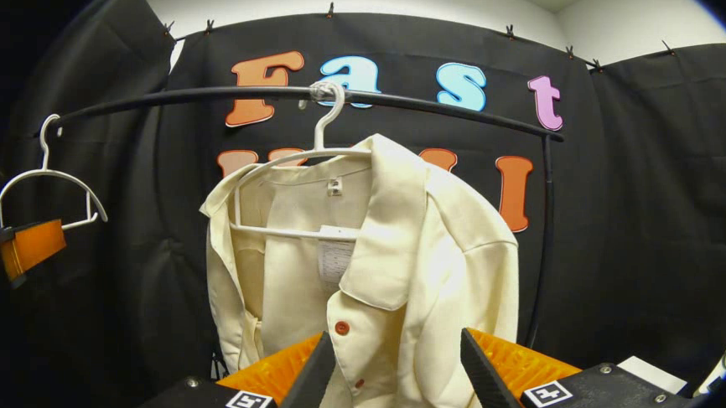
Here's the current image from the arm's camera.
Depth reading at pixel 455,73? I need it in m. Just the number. 0.878
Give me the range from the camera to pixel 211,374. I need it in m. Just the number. 0.807
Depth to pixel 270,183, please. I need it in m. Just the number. 0.342
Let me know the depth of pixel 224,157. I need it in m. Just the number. 0.839
